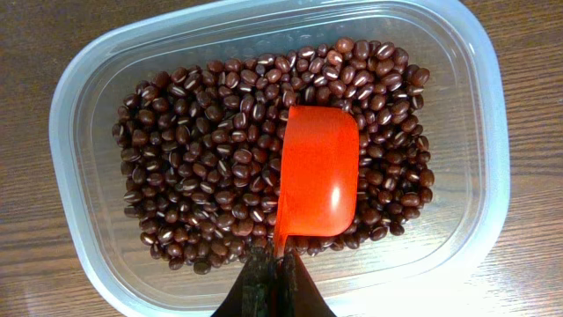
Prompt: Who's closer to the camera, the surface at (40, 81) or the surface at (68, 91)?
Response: The surface at (68, 91).

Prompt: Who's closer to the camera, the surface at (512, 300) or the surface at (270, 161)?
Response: The surface at (270, 161).

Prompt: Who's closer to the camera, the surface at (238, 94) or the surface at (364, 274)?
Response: The surface at (238, 94).

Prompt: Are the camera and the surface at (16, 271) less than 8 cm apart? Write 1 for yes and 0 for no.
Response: 0

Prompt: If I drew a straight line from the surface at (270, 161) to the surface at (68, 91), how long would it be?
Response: ~7.9 cm.

